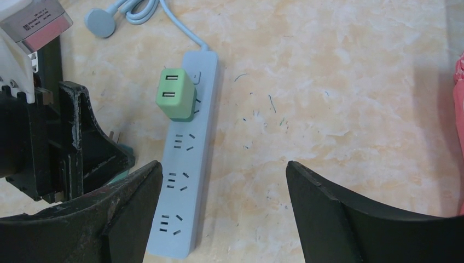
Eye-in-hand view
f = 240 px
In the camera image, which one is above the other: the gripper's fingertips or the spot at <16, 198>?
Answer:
the gripper's fingertips
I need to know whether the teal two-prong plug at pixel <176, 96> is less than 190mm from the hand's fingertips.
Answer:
yes
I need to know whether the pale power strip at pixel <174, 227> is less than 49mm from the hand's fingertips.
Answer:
no
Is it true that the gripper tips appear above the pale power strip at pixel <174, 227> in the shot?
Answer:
yes
